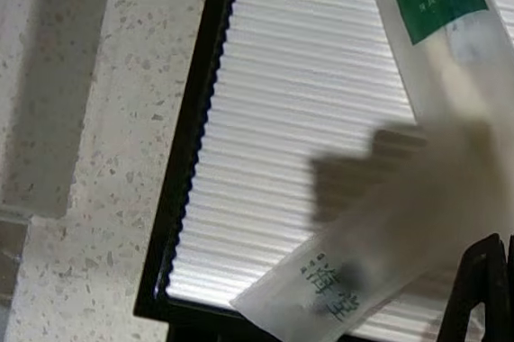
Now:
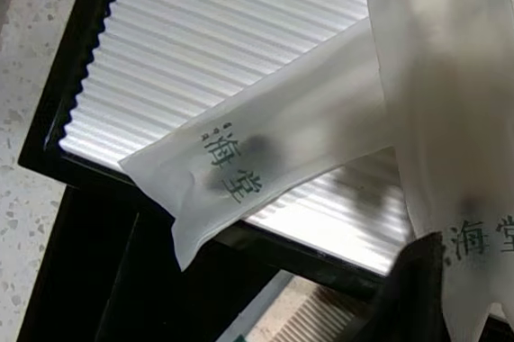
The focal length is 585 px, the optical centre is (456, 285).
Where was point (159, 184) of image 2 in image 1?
[270, 316]
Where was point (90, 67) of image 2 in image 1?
[184, 220]
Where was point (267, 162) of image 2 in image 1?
[360, 282]
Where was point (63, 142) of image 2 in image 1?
[169, 289]
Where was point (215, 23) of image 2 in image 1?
[289, 168]
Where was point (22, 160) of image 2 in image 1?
[136, 311]
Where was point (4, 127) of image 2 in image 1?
[82, 274]
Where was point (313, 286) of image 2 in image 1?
out of view
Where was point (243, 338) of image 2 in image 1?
out of view
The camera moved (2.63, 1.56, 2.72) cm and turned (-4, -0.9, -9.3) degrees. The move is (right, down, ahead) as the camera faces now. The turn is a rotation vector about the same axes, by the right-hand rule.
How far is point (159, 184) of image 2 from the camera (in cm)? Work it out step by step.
Same point in image 1: (270, 316)
Lens distortion: small
Without the rotation = (270, 316) rotated by (4, 0.9, 9.3) degrees = (281, 246)
Shift in x = 281 - 159 = 122 px
Pixels from centre = 281 - 456 = -175 px
Depth = (focal length * move right - pixels from centre * move ahead) / shift = (585 * 2.63 - (-175) * 2.72) / 122 = (1538.55 - (-476)) / 122 = 2014.55 / 122 = 16.5 cm
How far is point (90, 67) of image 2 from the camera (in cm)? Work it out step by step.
Same point in image 1: (184, 220)
Lens distortion: small
Without the rotation = (184, 220) rotated by (4, 0.9, 9.3) degrees = (209, 136)
Shift in x = 209 - 90 = 119 px
Pixels from centre = 209 - 456 = -247 px
Depth = (focal length * move right - pixels from centre * move ahead) / shift = (585 * 2.63 - (-247) * 2.72) / 119 = (1538.55 - (-671.84)) / 119 = 2210.39 / 119 = 18.6 cm
